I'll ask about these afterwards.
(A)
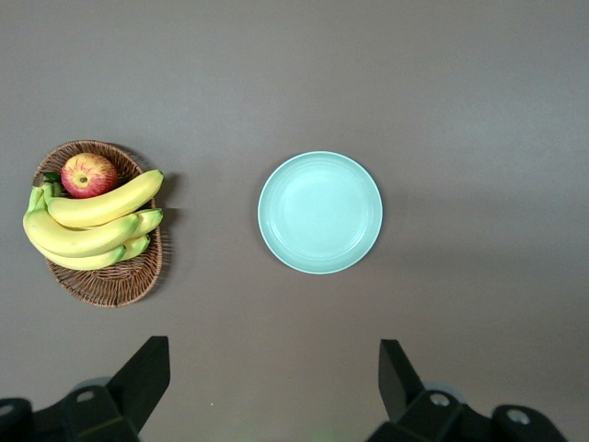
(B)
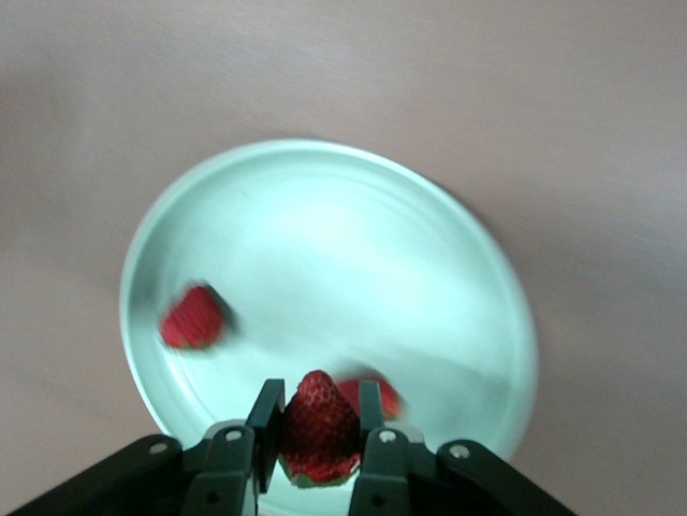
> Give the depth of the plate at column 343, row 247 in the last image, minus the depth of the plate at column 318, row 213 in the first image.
-38.7cm
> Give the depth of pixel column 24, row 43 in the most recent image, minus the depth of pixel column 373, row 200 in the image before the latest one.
-35.6cm
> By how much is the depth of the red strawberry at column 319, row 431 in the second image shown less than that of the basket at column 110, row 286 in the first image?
48.3cm
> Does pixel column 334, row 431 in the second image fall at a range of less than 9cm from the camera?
no
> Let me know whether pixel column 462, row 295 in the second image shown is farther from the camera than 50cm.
no
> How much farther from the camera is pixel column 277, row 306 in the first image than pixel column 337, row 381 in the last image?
40.6cm
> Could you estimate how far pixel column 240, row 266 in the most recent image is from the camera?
21.9cm
